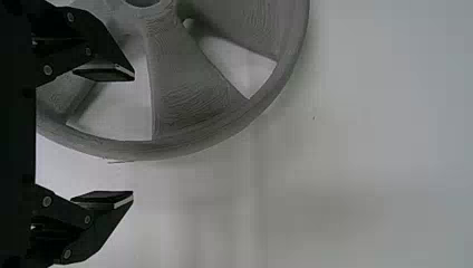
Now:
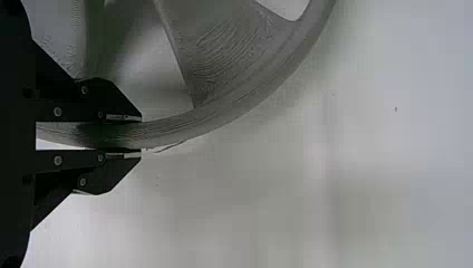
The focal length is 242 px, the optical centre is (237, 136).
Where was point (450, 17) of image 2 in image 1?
[360, 44]
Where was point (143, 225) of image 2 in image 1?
hidden
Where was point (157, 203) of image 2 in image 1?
[120, 189]
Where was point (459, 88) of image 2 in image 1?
[365, 101]
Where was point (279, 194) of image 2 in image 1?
[218, 183]
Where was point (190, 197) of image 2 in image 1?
[146, 184]
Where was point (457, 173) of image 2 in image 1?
[361, 168]
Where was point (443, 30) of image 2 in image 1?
[355, 55]
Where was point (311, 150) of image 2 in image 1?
[245, 148]
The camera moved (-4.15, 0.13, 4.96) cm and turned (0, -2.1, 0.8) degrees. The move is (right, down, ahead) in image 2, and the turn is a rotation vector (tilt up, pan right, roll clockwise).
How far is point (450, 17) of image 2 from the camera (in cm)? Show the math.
In image 1: (360, 44)
Lens distortion: small
With the camera's turn undone = (360, 44) rotated by (0, 2.1, -0.8) degrees = (370, 40)
Shift in x = 370 - 450 = -80 px
Pixels from centre = 370 - 237 = 133 px
Depth = (focal length · move right - pixels from centre · move ahead) / shift = (242 · (-4.15) - 133 · 4.96) / (-80) = (-1004.3 - 659.68) / (-80) = -1663.98 / (-80) = 20.8 cm
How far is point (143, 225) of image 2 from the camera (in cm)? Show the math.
In image 1: hidden, so can't triangulate
Depth ≈ 17.7 cm
